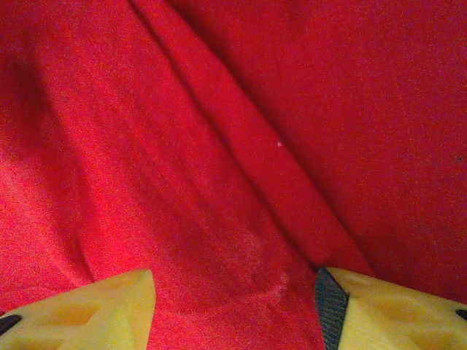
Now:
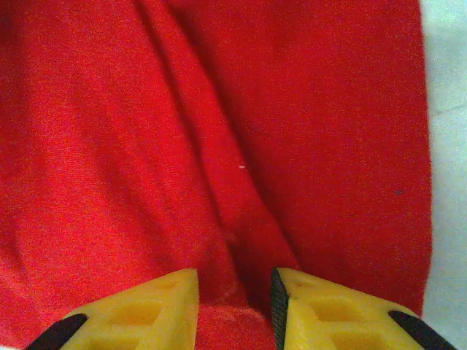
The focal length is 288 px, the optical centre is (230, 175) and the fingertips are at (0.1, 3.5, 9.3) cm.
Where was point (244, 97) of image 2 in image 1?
[265, 79]
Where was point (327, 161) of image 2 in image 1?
[372, 136]
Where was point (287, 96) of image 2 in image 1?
[312, 70]
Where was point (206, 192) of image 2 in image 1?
[244, 180]
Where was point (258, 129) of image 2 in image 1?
[287, 110]
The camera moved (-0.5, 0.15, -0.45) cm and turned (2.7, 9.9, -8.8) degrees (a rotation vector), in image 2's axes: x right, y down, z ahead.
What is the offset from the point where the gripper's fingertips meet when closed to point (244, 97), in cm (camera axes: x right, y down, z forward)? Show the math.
In image 1: (265, 79)
Lens distortion: small
With the camera's turn undone = (265, 79) rotated by (-2.7, -9.9, 8.8) degrees = (228, 97)
Shift in x = 228 - 244 = -16 px
Pixels from centre = 228 - 230 = -2 px
Depth = (focal length × move right - pixels from centre × move ahead) / shift = (288 × (-0.5) - (-2) × (-0.45)) / (-16) = (-144 - 0.9) / (-16) = -144.9 / (-16) = 9.1 cm
Right of the camera = (x - centre x) × depth / focal length = (244 - 230) × 9.1 / 288 = 0.4 cm
Down from the camera = (y - centre y) × depth / focal length = (97 - 175) × 9.1 / 288 = -2.5 cm
Offset = (right, down, depth) - fingertips = (0.4, -2.5, 9.1) - (0.1, 3.5, 9.3) = (0.3, -6.0, -0.2) cm
Between the fingers? no
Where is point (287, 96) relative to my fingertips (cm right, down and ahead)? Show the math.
In image 1: (312, 70)
Lens distortion: small
With the camera's turn undone = (312, 70) rotated by (-2.7, -9.9, 8.8) degrees = (273, 98)
Shift in x = 273 - 287 = -14 px
Pixels from centre = 273 - 230 = 43 px
Depth = (focal length × move right - pixels from centre × move ahead) / shift = (288 × (-0.5) - 43 × (-0.45)) / (-14) = (-144 - (-19.35)) / (-14) = -124.65 / (-14) = 8.9 cm
Right of the camera = (x - centre x) × depth / focal length = (287 - 230) × 8.9 / 288 = 1.8 cm
Down from the camera = (y - centre y) × depth / focal length = (96 - 175) × 8.9 / 288 = -2.4 cm
Offset = (right, down, depth) - fingertips = (1.8, -2.4, 8.9) - (0.1, 3.5, 9.3) = (1.7, -5.9, -0.4) cm
Between the fingers? no
